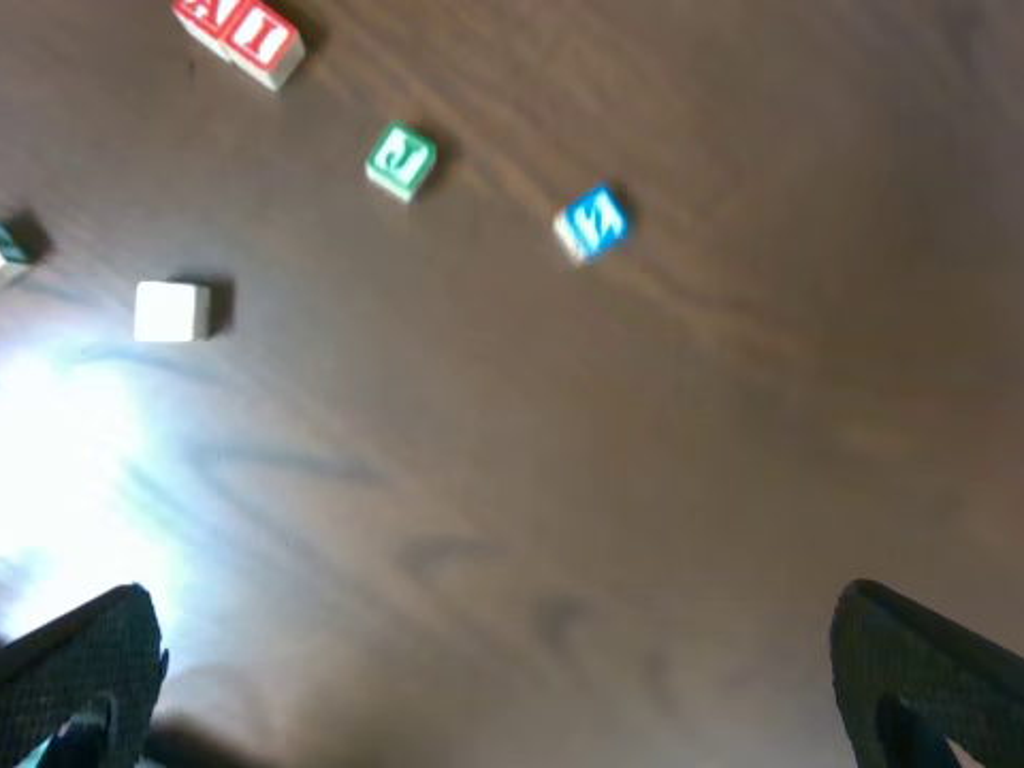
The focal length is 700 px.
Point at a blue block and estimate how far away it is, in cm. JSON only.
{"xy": [592, 222], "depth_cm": 39.7}
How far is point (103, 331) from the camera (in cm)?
39.9
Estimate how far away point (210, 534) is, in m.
0.41
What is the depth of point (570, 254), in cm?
42.7
